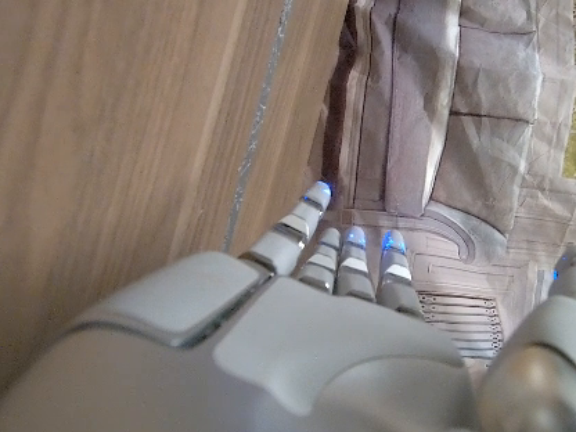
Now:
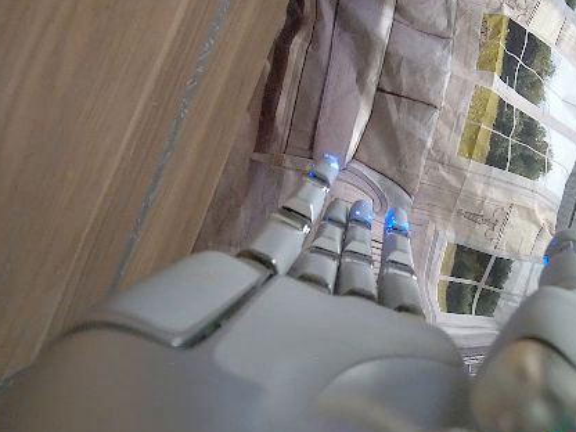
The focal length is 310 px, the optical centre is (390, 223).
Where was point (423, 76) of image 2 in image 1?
[507, 87]
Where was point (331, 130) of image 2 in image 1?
[402, 172]
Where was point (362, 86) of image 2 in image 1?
[432, 112]
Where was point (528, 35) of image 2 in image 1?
out of view
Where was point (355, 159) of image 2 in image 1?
[432, 201]
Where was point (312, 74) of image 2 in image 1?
[374, 110]
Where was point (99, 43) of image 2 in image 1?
[99, 177]
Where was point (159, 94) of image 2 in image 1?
[206, 198]
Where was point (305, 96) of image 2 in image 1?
[369, 137]
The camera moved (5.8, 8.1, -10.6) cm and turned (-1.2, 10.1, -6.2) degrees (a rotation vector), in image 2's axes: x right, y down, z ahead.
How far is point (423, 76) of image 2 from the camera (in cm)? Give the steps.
Match in image 1: (507, 87)
Lens distortion: small, but non-square pixels can throw off triangulation
Depth ≈ 66.3 cm
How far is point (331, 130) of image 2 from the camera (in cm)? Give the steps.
Match in image 1: (402, 172)
Lens distortion: small, but non-square pixels can throw off triangulation
Depth ≈ 62.6 cm
